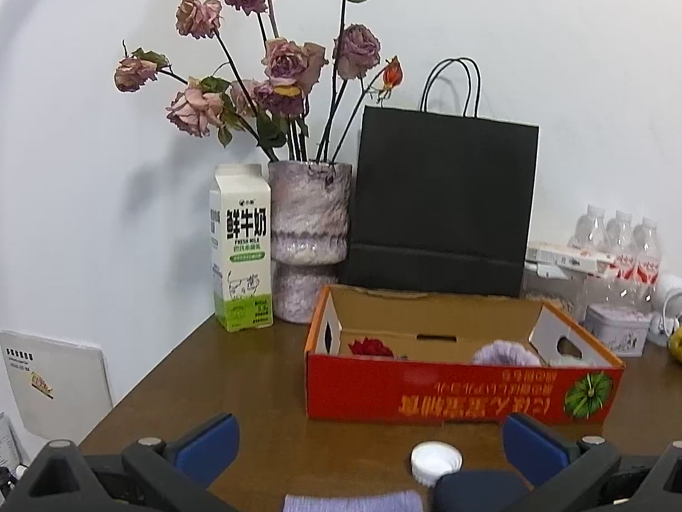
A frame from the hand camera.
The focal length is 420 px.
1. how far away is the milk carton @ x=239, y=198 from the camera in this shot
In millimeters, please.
518
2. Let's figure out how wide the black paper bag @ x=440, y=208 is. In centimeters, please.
25.1
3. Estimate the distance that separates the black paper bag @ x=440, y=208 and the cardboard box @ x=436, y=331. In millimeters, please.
175
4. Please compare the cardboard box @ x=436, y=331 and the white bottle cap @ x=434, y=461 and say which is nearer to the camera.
white bottle cap
